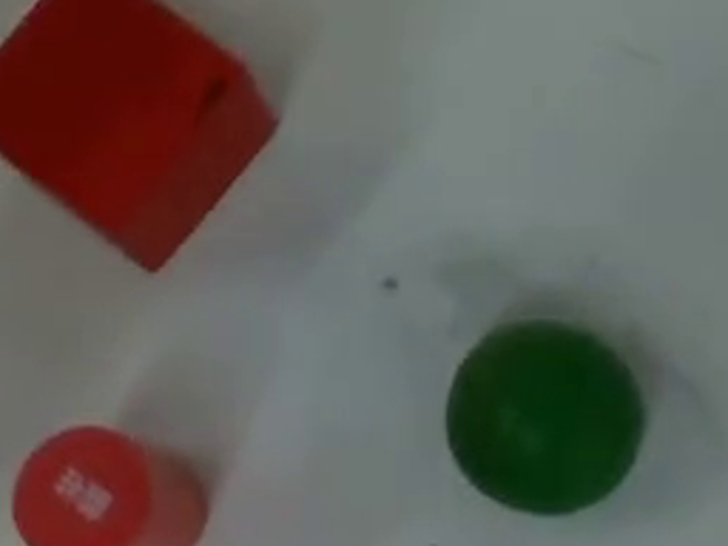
Prompt: As the image shows it, is the red block seen at (109, 98) left or right of the green ball?
Response: left

Prompt: Check this for me: is the red block seen at (109, 98) wider than 10 cm?
Response: no

Prompt: Does the green ball measure under 2 cm across?
Response: no

Prompt: To land on the red block seen at (109, 98), should the green ball move up or down on screen?
Response: up

